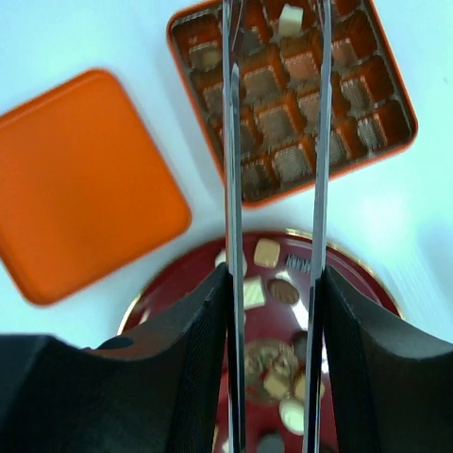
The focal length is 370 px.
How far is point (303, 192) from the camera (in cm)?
38.5
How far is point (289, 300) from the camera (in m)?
0.370
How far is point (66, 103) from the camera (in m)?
0.366
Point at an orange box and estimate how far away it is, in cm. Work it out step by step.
Location: (81, 197)
Edge pixels: (24, 105), (114, 269)
Size in pixels = √((114 - 24)² + (269 - 105)²) = 187 px
Real size ≈ 18.5 cm
Distance from the camera = focal length · real size / size in pixels = 370 · 18.5 / 187 = 36.6 cm
